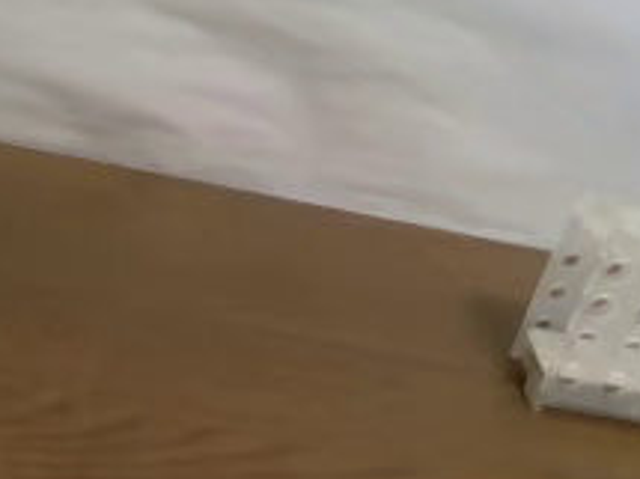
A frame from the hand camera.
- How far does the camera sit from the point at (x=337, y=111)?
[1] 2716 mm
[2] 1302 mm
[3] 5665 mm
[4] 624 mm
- 4
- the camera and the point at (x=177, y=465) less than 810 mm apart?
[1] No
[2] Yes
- 2
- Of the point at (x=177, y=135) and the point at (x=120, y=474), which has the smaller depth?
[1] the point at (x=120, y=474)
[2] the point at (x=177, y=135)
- 1
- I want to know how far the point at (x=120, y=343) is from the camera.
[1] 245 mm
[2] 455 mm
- 2
